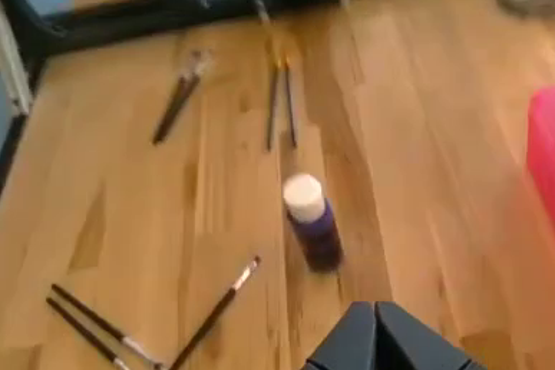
Not the length, the width: how wide is the tiny dark blue bottle? Report lengths in meters.
Approx. 0.030m
how far away is the tiny dark blue bottle from the camera in this shot
Report lengths in meters.
Approx. 0.328m
